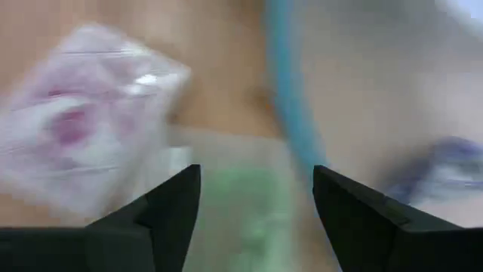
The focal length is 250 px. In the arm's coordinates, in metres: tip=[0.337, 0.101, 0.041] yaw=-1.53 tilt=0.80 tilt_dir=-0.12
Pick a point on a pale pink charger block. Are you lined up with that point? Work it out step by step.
Pale pink charger block: at (86, 109)
Going straight down, the gripper lands at: (248, 195)
Offset right in the picture ~ -0.097 m
Offset up in the picture ~ 0.045 m
Picture right, in the arm's axes = (cos(yaw), sin(yaw)) = (cos(-1.53), sin(-1.53)) = (0.041, -0.999)
Picture up, in the arm's axes = (-sin(yaw), cos(yaw)) = (0.999, 0.041)
Move = offset right * picture right + offset up * picture up = -0.097 * (0.041, -0.999) + 0.045 * (0.999, 0.041) = (0.041, 0.099) m
New position = tip + move = (0.337, 0.101) + (0.041, 0.099) = (0.378, 0.200) m
Length of the move = sqrt(0.041**2 + 0.099**2) = 0.107 m
Lined up (within 0.02 m)? 0.107 >= 0.02, so no
